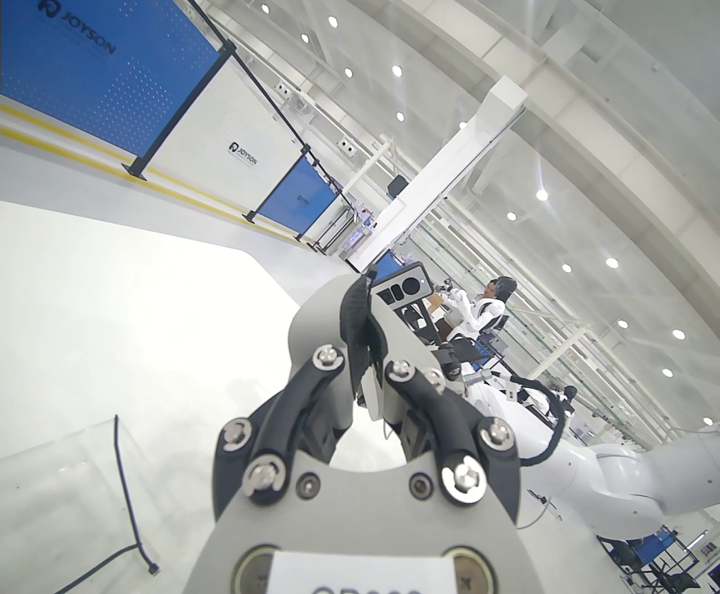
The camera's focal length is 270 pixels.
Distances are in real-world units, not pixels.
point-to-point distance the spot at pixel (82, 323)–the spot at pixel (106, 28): 204 centimetres.
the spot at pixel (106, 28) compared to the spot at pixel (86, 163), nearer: The spot at pixel (106, 28).
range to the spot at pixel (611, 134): 353 centimetres.
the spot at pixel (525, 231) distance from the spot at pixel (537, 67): 277 centimetres.
